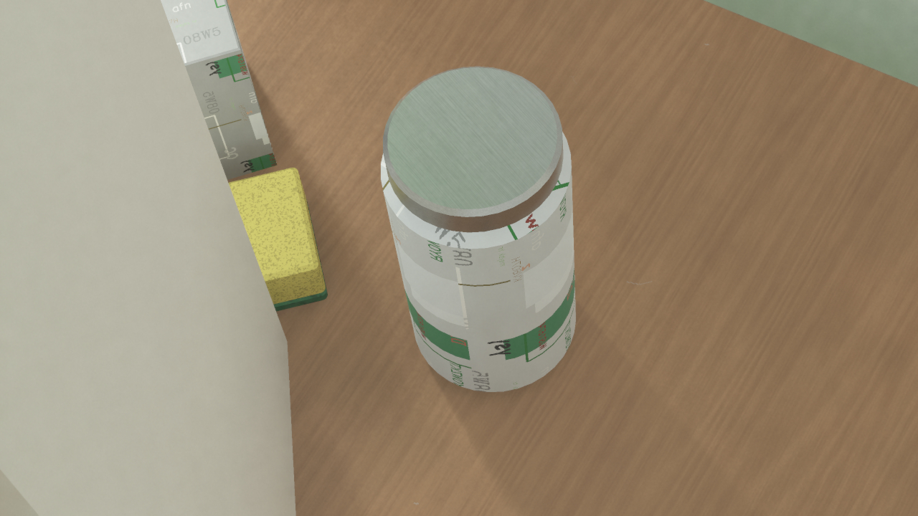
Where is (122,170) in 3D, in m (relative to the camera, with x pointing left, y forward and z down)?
(0.090, 0.438, -0.023)

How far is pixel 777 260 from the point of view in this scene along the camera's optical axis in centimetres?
73.9

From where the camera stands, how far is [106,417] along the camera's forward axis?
0.39 meters

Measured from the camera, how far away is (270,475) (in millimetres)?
638

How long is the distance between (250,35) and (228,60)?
0.12m

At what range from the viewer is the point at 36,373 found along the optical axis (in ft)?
1.10

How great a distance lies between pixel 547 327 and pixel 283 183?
0.482 feet

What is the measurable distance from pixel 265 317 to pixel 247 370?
6.7 cm

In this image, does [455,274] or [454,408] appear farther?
[454,408]

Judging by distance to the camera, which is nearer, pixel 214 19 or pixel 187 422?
pixel 187 422

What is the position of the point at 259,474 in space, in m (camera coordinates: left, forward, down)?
(0.074, 0.611, 0.081)

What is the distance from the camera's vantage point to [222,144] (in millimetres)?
757

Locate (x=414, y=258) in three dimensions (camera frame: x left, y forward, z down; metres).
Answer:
(0.017, 0.628, 0.000)

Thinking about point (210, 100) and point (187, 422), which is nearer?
point (187, 422)

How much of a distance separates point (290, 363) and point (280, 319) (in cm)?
2.3

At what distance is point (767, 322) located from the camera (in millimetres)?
724

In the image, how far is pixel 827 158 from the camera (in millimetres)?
763

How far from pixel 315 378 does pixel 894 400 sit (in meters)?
0.25

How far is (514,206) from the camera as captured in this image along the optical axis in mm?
589

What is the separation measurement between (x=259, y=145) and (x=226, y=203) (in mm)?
159

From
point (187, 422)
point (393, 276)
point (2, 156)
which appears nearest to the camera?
point (2, 156)

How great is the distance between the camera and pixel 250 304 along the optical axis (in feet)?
2.10

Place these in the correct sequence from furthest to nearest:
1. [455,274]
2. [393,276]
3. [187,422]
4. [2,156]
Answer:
[393,276]
[455,274]
[187,422]
[2,156]
